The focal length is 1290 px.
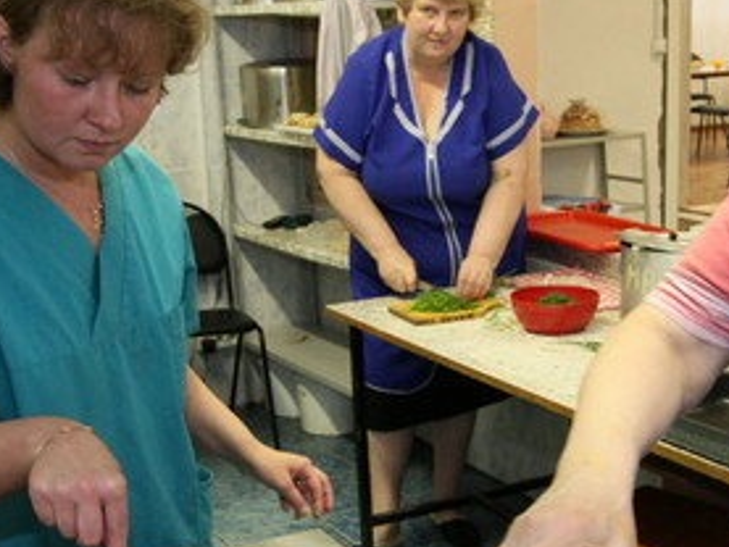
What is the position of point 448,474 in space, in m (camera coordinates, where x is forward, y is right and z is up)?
(4.32, 0.28, -0.68)

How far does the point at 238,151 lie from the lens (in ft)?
18.6

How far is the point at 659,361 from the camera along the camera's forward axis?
1263 millimetres

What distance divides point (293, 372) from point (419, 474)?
82 cm

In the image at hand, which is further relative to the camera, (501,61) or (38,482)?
(501,61)

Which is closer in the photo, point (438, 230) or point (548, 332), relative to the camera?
point (548, 332)

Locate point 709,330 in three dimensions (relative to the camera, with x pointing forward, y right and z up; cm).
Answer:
(129, 35, -6)

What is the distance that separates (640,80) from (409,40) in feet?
11.3

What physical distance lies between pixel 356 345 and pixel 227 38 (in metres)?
2.16

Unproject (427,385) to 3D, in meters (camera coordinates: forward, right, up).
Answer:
(4.08, 0.20, -0.35)

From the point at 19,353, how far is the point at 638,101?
5.88m

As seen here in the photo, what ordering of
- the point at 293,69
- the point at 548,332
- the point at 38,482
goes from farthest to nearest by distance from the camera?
the point at 293,69
the point at 548,332
the point at 38,482

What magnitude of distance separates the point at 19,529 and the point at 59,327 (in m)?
0.25

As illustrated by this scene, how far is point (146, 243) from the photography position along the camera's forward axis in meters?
1.66

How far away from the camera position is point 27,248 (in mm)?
1522

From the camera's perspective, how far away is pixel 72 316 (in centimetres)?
155

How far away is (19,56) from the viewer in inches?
57.0

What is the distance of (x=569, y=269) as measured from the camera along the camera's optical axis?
13.2 feet

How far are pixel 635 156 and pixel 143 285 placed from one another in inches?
224

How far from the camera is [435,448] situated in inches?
169

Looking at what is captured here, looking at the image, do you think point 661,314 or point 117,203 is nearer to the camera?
point 661,314

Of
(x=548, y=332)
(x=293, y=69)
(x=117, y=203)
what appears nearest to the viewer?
(x=117, y=203)

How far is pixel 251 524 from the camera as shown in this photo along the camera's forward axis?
4466 mm
